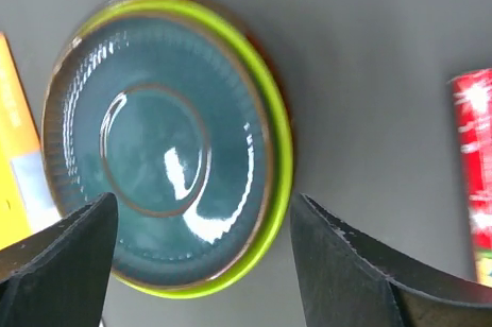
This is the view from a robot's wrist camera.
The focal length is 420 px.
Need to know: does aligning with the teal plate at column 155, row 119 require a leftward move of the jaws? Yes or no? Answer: Yes
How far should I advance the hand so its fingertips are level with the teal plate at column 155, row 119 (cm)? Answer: 6.6 cm
